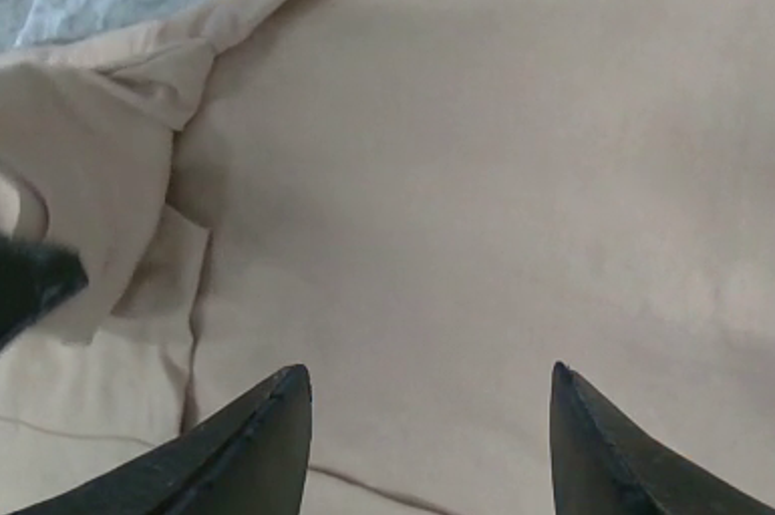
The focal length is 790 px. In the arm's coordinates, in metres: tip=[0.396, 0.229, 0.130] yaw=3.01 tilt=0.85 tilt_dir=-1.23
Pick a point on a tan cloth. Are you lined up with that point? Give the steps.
Tan cloth: at (745, 163)
Going straight down, the gripper lands at: (609, 301)
Error right in the image ≈ 0.039 m
Error up in the image ≈ 0.042 m
Image right, in the arm's axes = (cos(yaw), sin(yaw)) = (cos(3.01), sin(3.01)) = (-0.991, 0.131)
Image up, in the arm's axes = (-sin(yaw), cos(yaw)) = (-0.131, -0.991)
Move = error right * image right + error up * image up = 0.039 * (-0.991, 0.131) + 0.042 * (-0.131, -0.991) = (-0.044, -0.037) m
Goal = tip + move = (0.396, 0.229) + (-0.044, -0.037) = (0.352, 0.192) m
Length of the move = sqrt((-0.044)^2 + (-0.037)^2) = 0.057 m
Lined up (within 0.02 m)? 0.057 >= 0.02, so no
